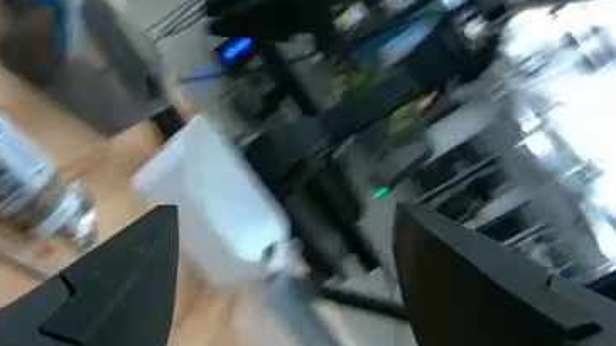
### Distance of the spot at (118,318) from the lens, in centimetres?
~6.9 cm

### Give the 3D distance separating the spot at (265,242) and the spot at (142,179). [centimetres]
~19.2 cm

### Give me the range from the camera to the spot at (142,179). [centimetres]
~59.4 cm

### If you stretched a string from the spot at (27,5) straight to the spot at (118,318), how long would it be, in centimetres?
~52.2 cm

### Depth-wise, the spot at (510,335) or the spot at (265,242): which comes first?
the spot at (510,335)

